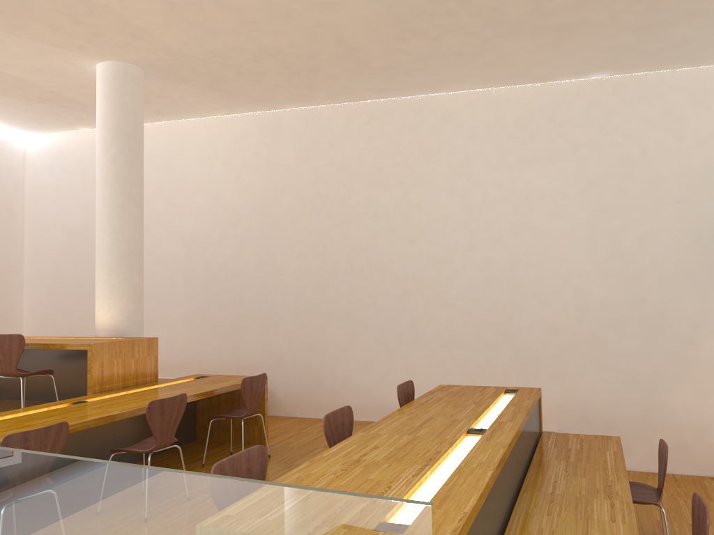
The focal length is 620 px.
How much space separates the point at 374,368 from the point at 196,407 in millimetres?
1854

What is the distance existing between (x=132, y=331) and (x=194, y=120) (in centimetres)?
296

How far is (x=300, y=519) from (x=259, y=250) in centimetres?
559

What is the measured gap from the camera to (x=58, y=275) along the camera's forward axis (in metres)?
8.15

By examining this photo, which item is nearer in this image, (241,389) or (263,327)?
(241,389)

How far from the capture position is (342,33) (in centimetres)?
513

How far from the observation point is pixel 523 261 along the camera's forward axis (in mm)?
6030

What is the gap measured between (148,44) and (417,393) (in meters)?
4.19

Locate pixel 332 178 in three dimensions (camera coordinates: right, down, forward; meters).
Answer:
(-0.27, -0.98, 6.80)

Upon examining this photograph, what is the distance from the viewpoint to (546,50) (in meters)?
5.33

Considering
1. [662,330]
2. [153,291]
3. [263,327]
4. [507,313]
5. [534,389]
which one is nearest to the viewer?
[534,389]

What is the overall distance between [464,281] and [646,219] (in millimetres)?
1762

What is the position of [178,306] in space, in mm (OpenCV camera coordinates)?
(-2146, 466, 7449)

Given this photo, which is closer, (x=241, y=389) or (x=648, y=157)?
(x=241, y=389)

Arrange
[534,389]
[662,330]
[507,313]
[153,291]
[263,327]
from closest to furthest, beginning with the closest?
[534,389] → [662,330] → [507,313] → [263,327] → [153,291]

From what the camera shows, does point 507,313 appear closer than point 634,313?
No

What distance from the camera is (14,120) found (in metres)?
7.69

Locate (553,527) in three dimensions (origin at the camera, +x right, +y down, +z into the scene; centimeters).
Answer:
(84, 111, 263)

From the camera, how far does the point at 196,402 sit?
5776 mm

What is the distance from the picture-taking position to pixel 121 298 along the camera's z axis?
5.66 m

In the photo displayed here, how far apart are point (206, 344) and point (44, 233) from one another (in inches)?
115

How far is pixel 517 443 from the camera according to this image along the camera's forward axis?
10.6ft

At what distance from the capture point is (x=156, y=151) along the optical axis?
7668 mm
